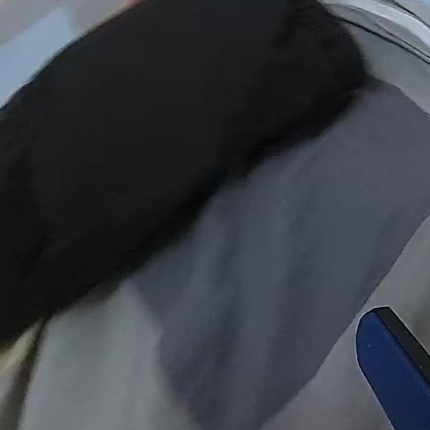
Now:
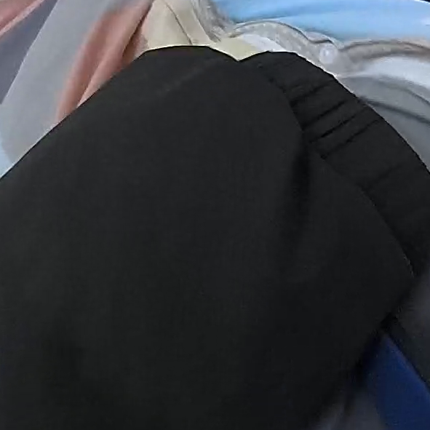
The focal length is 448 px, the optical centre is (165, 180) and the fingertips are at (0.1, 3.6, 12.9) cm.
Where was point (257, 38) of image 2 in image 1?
out of view
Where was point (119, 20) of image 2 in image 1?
out of view
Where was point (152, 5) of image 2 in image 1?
out of view
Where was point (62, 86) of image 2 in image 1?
out of view
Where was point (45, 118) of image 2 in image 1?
[115, 4]
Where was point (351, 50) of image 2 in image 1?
out of view
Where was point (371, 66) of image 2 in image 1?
out of view
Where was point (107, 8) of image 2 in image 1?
out of view
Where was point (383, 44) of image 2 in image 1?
out of view
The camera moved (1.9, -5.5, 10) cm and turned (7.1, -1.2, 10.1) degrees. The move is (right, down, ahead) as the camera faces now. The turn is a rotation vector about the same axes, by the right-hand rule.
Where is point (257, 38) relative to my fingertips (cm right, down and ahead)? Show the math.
In image 1: out of view, so can't triangulate
Depth by eye ≈ 21.5 cm
Right of the camera ≈ 4.6 cm
Down from the camera ≈ -7.1 cm
From the fingertips = (right, down, depth) − fingertips = (4.6, -7.1, 21.5) − (0.1, 3.6, 12.9) = (4.5, -10.7, 8.6) cm
Between the fingers? no
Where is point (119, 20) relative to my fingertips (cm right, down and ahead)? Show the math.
In image 1: out of view, so can't triangulate
Depth by eye ≈ 29.4 cm
Right of the camera ≈ -3.2 cm
Down from the camera ≈ -11.0 cm
From the fingertips = (right, down, depth) − fingertips = (-3.2, -11.0, 29.4) − (0.1, 3.6, 12.9) = (-3.3, -14.6, 16.5) cm
Between the fingers? no
